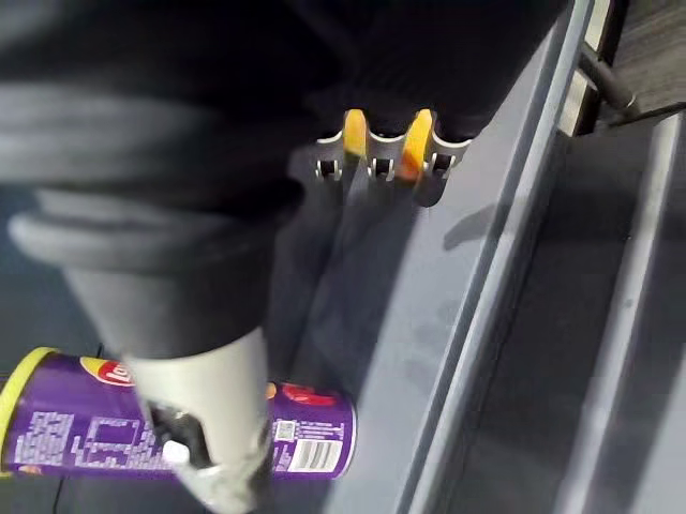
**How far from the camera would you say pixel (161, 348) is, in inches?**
2.5 in.

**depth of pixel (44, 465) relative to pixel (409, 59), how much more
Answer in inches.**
3.3 in.

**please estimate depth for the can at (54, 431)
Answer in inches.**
5.8 in.

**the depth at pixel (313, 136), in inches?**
2.4 in.

